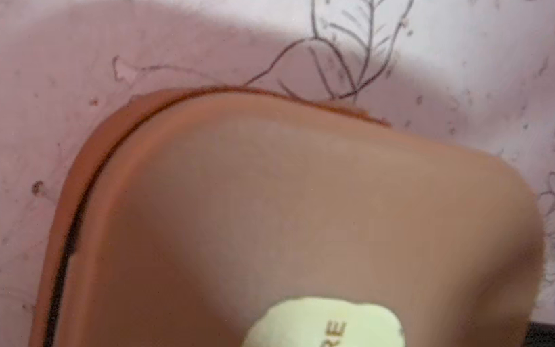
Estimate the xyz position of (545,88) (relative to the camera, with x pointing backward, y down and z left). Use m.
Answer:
(-0.165, -0.022, -0.070)

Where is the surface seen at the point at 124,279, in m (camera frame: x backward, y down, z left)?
(-0.072, 0.017, 0.025)

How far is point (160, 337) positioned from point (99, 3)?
63 millimetres

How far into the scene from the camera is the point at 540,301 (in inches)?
7.21

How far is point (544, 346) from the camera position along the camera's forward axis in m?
0.15

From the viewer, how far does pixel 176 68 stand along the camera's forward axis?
100 mm

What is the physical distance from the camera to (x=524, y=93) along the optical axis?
0.16m

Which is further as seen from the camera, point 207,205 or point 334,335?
point 334,335

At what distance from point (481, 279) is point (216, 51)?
0.07m

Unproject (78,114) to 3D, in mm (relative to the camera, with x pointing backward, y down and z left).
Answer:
(-89, -12, 41)

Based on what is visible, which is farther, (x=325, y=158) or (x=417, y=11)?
(x=417, y=11)

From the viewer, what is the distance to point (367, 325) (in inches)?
4.10

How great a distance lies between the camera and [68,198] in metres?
0.09

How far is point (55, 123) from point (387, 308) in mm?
77

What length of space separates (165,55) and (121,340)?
57mm

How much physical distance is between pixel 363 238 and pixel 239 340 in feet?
0.10

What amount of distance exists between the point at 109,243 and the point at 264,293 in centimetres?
3.2

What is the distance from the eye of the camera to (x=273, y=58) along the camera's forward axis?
0.372ft

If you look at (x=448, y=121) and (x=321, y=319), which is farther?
(x=448, y=121)

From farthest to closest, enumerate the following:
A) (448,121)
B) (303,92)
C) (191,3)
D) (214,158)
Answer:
(448,121) → (303,92) → (191,3) → (214,158)

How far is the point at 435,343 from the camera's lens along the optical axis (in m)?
0.12

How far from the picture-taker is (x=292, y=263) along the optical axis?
0.299 feet

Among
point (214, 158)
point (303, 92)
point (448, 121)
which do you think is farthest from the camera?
point (448, 121)
